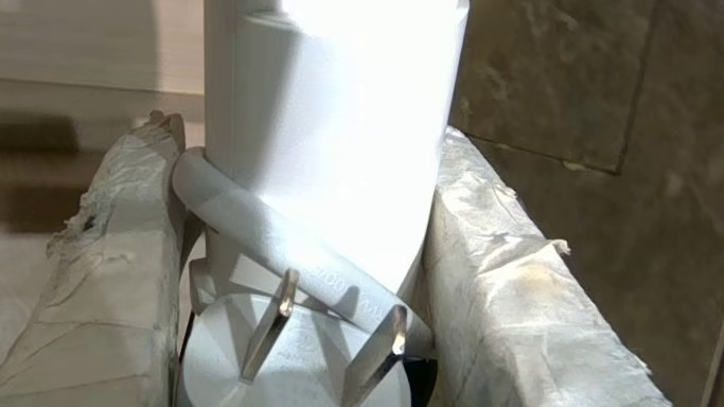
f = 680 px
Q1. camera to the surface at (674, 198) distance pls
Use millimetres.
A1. I'd estimate 419 mm.

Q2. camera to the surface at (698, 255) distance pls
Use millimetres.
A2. I'd estimate 407 mm.

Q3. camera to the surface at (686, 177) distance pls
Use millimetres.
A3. I'd estimate 412 mm.

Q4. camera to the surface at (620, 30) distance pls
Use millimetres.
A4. I'd estimate 446 mm.

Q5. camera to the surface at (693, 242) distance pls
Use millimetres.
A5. I'd estimate 410 mm.

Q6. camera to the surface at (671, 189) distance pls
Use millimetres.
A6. I'd estimate 420 mm.

